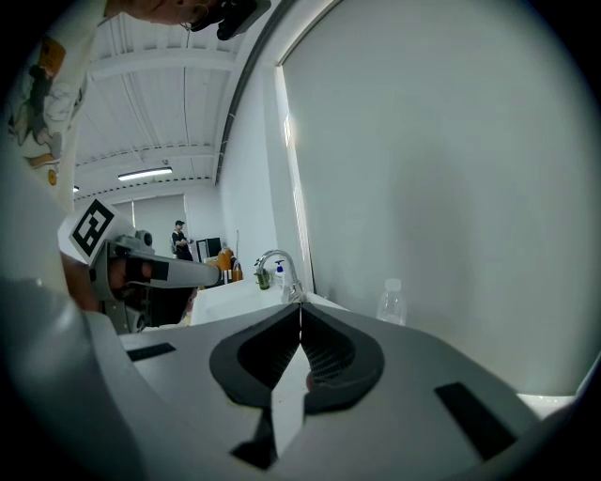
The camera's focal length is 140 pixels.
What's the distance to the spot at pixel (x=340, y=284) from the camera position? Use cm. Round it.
About 74 centimetres from the camera.
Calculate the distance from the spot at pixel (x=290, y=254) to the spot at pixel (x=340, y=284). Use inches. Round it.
14 inches or so.
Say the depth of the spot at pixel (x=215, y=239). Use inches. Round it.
I'd say 142 inches.
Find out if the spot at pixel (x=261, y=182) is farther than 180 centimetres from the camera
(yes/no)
No
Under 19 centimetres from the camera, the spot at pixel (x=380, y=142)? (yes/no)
No
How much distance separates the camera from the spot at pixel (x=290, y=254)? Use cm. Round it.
That's 88 centimetres.
